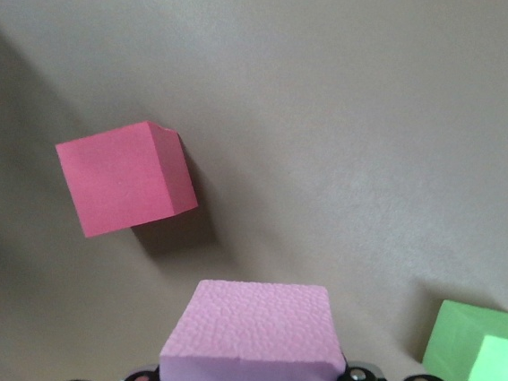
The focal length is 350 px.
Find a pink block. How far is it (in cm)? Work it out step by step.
Position in the image: (127, 177)
Edge pixels: (71, 191), (185, 161)
Span in pixels = √((185 − 71)² + (191 − 161)²) = 118 px
Real span ≈ 7.6 cm
Distance from the camera = focal length × real span / span in pixels = 350 × 7.6 / 118 = 22.5 cm
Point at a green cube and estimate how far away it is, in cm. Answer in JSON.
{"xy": [507, 369], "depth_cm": 22.3}
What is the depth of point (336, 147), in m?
0.263
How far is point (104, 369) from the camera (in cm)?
29.0
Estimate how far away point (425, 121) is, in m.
0.259
